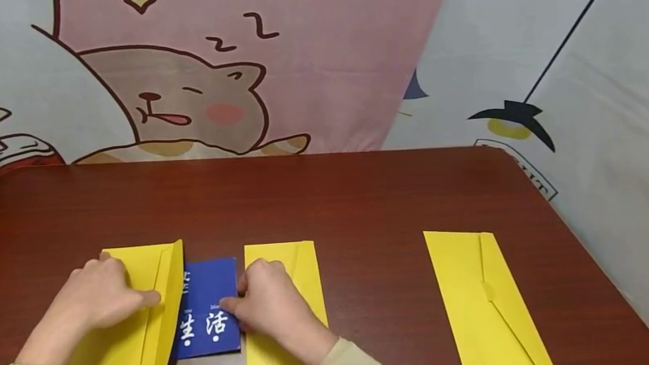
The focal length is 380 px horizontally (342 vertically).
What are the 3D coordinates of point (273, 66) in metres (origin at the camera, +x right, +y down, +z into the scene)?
(-0.079, -0.201, 0.575)

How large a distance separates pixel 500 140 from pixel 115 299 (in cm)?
74.1

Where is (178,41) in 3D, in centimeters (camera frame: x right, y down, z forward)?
(-21.3, -22.8, 51.7)

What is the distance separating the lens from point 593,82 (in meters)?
0.629

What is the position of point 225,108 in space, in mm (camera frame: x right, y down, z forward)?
(-171, -141, 633)

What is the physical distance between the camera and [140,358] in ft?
1.518

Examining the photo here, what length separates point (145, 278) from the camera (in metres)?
0.543

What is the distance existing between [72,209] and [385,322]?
54.3 centimetres

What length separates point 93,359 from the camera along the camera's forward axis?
0.457m

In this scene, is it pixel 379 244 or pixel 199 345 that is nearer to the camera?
pixel 199 345

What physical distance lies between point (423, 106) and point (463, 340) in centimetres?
41.4

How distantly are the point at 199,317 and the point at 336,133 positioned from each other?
424mm

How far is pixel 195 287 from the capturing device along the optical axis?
0.549 m

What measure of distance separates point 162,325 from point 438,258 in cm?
41.2

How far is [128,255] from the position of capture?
0.574 meters

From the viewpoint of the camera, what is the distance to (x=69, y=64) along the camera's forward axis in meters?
0.518

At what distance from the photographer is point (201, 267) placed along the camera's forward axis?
570mm

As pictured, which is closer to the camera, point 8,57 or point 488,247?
point 8,57

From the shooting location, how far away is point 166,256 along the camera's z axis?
22.45 inches

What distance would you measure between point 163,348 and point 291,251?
22.4 centimetres

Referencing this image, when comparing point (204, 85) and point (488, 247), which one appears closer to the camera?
point (204, 85)
